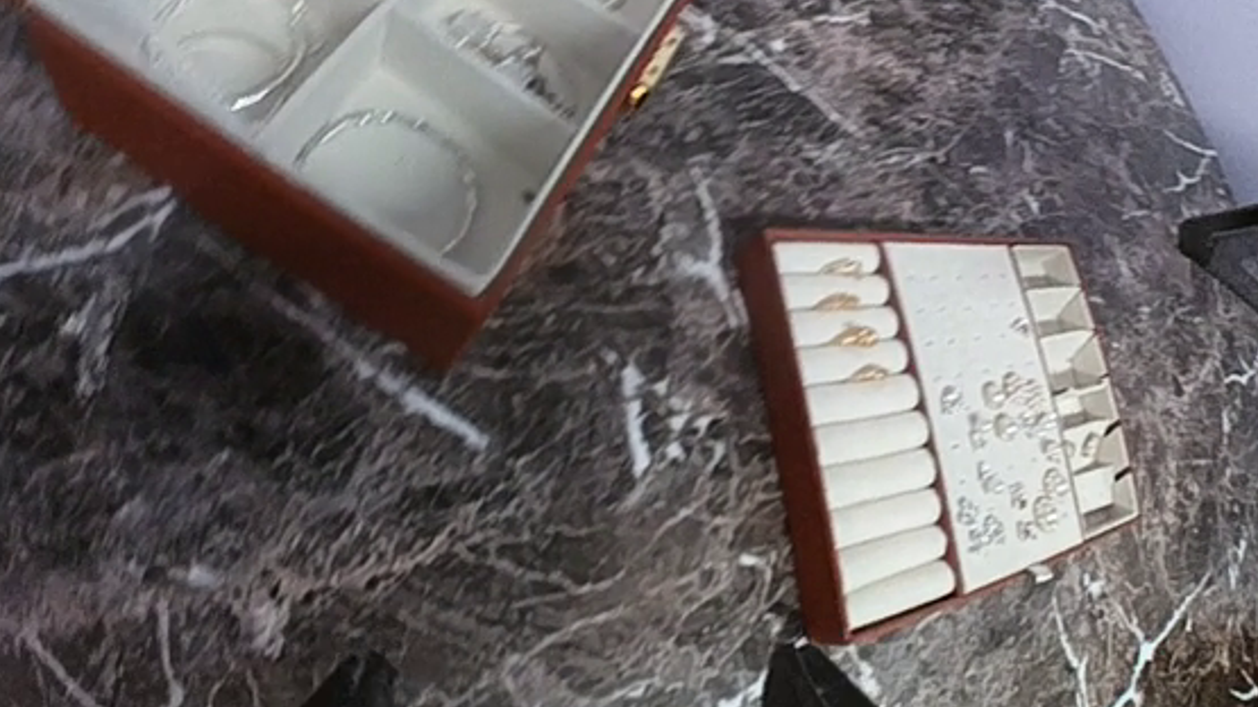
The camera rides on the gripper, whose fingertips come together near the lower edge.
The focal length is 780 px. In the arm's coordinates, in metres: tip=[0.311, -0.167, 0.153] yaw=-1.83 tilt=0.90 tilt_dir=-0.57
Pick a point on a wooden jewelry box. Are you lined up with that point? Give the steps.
Wooden jewelry box: at (386, 37)
Spot straight below the gripper: (413, 640)
Error right in the picture ≈ -0.028 m
Error up in the picture ≈ 0.198 m
Picture right, in the arm's axes = (cos(yaw), sin(yaw)) = (cos(-1.83), sin(-1.83)) = (-0.256, -0.967)
Picture up, in the arm's axes = (-sin(yaw), cos(yaw)) = (0.967, -0.256)
Move = error right × picture right + error up × picture up = -0.028 × (-0.256, -0.967) + 0.198 × (0.967, -0.256) = (0.199, -0.024) m
Goal = tip + move = (0.311, -0.167) + (0.199, -0.024) = (0.510, -0.191) m
Length of the move = √(0.199² + (-0.024)²) = 0.200 m
Lined up (within 0.02 m)? 0.200 ≥ 0.02, so no
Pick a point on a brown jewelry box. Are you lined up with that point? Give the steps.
Brown jewelry box: at (778, 352)
Spot straight below the gripper: (413, 640)
Error right in the picture ≈ 0.125 m
Error up in the picture ≈ 0.099 m
Picture right, in the arm's axes = (cos(yaw), sin(yaw)) = (cos(-1.83), sin(-1.83)) = (-0.256, -0.967)
Picture up, in the arm's axes = (-sin(yaw), cos(yaw)) = (0.967, -0.256)
Move = error right × picture right + error up × picture up = 0.125 × (-0.256, -0.967) + 0.099 × (0.967, -0.256) = (0.064, -0.146) m
Goal = tip + move = (0.311, -0.167) + (0.064, -0.146) = (0.375, -0.313) m
Length of the move = √(0.064² + (-0.146)²) = 0.159 m
Lined up (within 0.02 m)? 0.159 ≥ 0.02, so no
